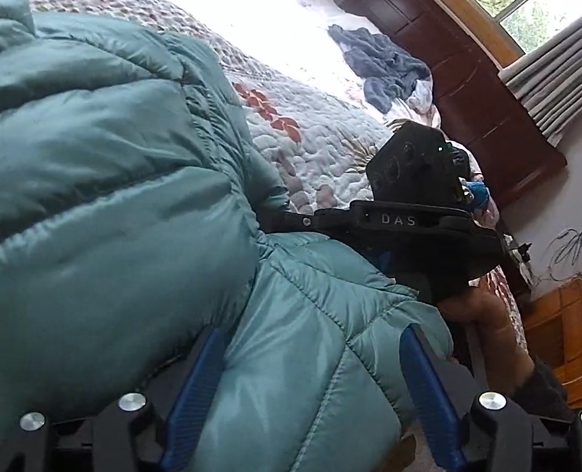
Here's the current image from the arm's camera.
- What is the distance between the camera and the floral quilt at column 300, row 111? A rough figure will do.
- Its depth is about 42 cm.
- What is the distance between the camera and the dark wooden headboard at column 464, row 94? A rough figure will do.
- Its depth is about 197 cm.
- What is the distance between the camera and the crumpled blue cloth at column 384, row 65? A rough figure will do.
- Its depth is about 176 cm.
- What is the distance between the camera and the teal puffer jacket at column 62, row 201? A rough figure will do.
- Its depth is about 8 cm.
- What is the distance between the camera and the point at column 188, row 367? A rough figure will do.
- Its depth is about 8 cm.
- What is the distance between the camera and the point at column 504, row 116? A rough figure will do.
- Its depth is about 187 cm.
